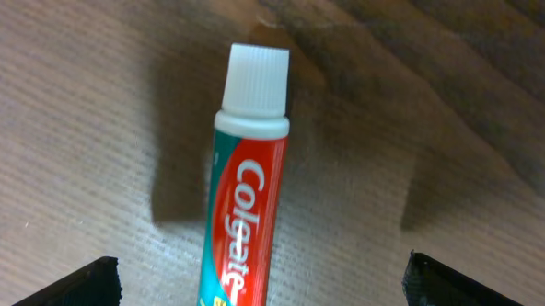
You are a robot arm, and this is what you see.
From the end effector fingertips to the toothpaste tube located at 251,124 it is 0.05 metres.
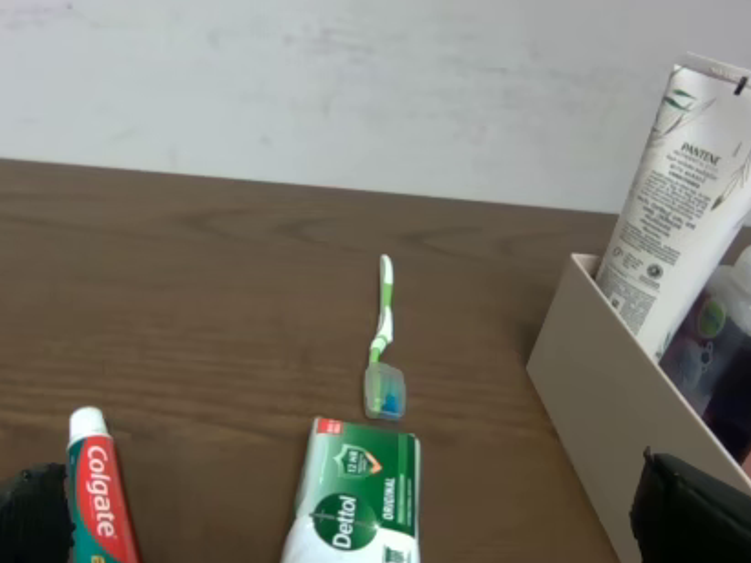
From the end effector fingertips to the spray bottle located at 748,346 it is 0.29 metres.
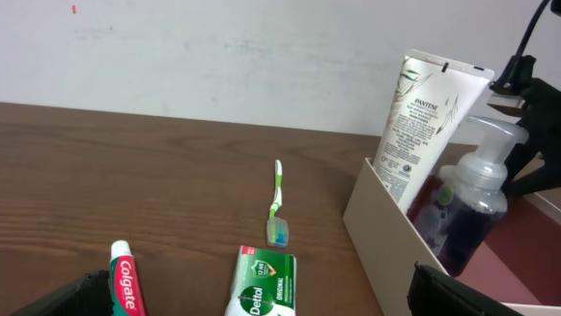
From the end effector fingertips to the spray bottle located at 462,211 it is 0.29 metres.
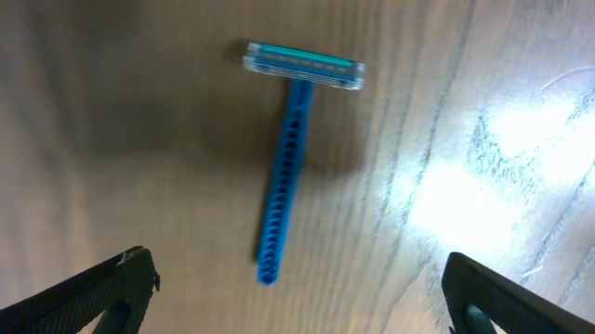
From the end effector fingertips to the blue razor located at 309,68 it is 0.07 metres.
